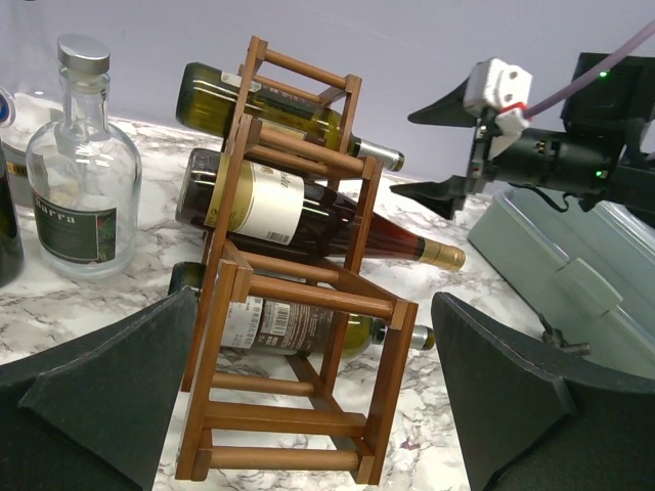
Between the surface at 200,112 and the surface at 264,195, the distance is 167 millimetres.
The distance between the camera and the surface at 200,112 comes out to 451 millimetres.
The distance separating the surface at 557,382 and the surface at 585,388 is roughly 7 millimetres.
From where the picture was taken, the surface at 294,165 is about 389 millimetres away.
